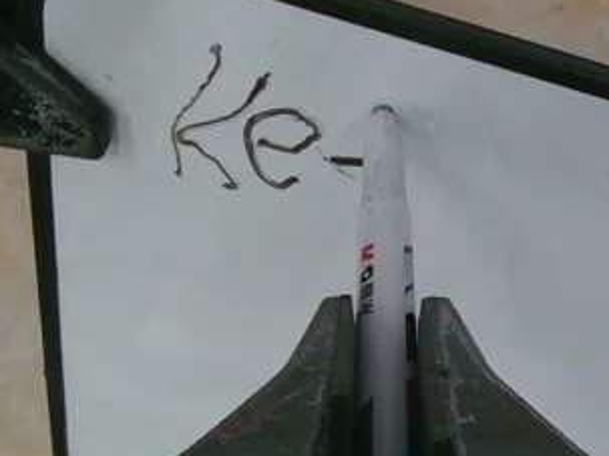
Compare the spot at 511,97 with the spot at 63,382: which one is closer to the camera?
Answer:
spot at 511,97
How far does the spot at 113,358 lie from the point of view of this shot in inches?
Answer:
10.8
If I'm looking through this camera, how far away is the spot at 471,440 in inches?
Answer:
3.2
